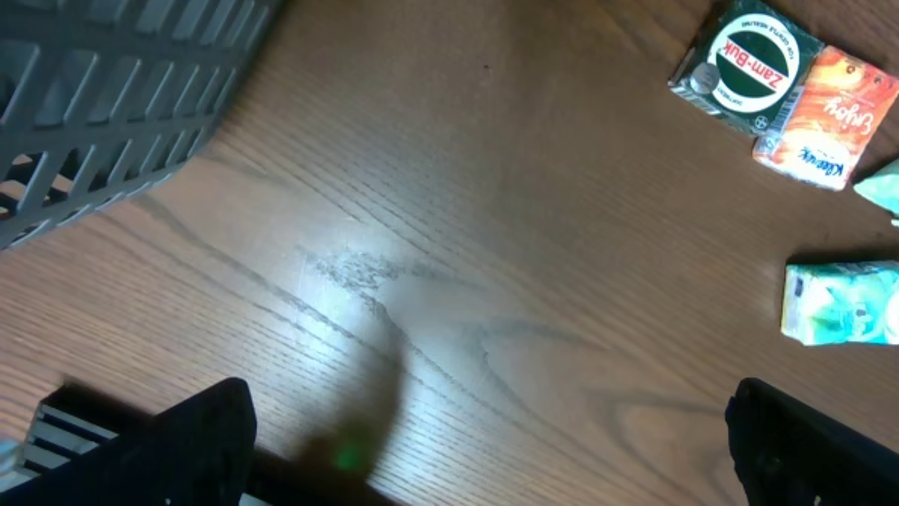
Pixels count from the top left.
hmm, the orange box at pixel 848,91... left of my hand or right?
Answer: right
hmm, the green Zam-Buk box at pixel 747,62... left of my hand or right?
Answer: right
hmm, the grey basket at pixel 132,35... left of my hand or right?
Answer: left
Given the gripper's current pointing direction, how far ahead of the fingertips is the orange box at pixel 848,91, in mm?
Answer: Something like 225 millimeters.
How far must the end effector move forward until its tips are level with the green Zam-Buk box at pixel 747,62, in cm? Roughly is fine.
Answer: Roughly 23 centimeters.
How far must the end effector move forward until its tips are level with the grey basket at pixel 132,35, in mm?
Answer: About 108 millimeters, forward only.
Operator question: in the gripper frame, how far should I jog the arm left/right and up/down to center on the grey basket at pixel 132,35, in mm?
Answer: Move 121 millimeters to the left and 61 millimeters up.
